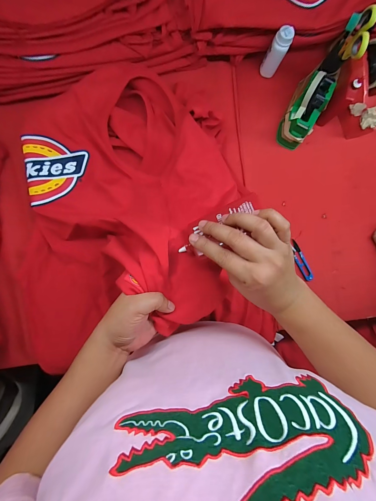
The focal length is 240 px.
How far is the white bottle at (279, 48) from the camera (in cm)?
54.7
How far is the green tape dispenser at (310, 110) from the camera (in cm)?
55.4
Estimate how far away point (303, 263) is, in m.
0.575
